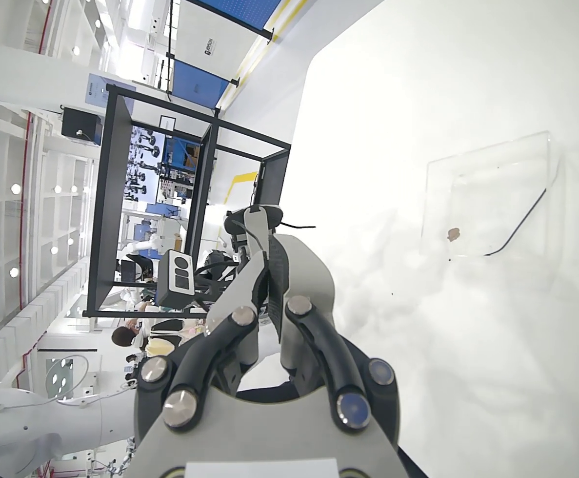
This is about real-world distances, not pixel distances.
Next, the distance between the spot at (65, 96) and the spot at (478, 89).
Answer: 498.7 cm.
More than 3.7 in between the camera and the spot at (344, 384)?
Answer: Nope.
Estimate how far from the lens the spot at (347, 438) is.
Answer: 5.4 cm.
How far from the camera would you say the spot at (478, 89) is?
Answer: 24.4 cm.
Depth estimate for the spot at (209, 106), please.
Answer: 429.6 cm.
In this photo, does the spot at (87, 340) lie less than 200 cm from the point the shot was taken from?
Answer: Nope.
